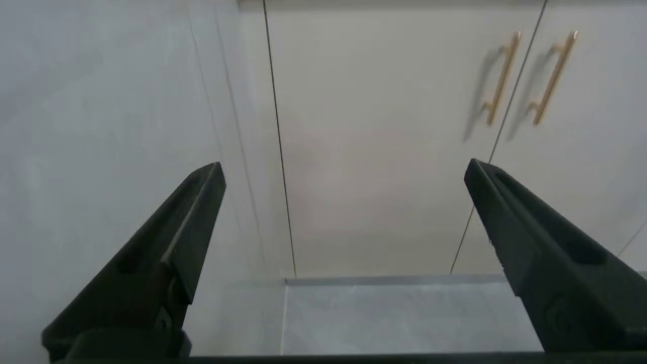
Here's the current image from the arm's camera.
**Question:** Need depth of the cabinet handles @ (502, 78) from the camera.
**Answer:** approximately 0.50m

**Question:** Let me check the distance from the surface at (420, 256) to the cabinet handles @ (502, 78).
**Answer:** approximately 0.43m

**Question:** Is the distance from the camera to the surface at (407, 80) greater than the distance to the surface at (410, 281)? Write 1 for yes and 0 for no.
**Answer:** 0

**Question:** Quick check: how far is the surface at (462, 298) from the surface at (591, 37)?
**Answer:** approximately 0.65m

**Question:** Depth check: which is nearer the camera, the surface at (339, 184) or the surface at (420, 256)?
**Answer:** the surface at (339, 184)

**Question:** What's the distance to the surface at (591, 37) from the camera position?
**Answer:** approximately 0.48m

